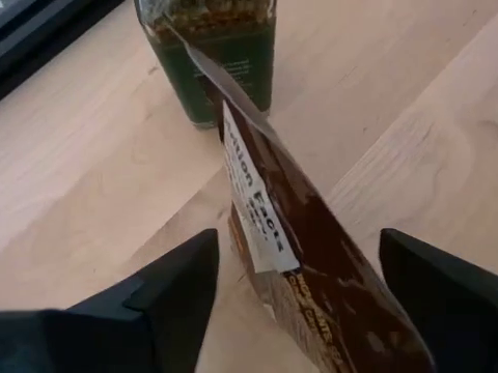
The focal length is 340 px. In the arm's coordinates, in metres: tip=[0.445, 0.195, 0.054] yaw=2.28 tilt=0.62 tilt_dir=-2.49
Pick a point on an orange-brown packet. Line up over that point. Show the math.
Orange-brown packet: pixel (296, 259)
Spot straight below the gripper: (297, 248)
Error right in the picture: about -0.008 m
Error up in the picture: about -0.008 m
Picture right, in the arm's axes = (cos(yaw), sin(yaw)) = (cos(2.28), sin(2.28)) = (-0.651, 0.759)
Picture up, in the arm's axes = (-sin(yaw), cos(yaw)) = (-0.759, -0.651)
Move = error right * picture right + error up * picture up = -0.008 * (-0.651, 0.759) + (-0.008) * (-0.759, -0.651) = (0.011, -0.001) m
Target = tip + move = (0.445, 0.195) + (0.011, -0.001) = (0.456, 0.194) m
Length of the move = sqrt(0.011^2 + (-0.001)^2) = 0.011 m
Lined up before the move (within 0.02 m)? 0.011 < 0.02, so yes
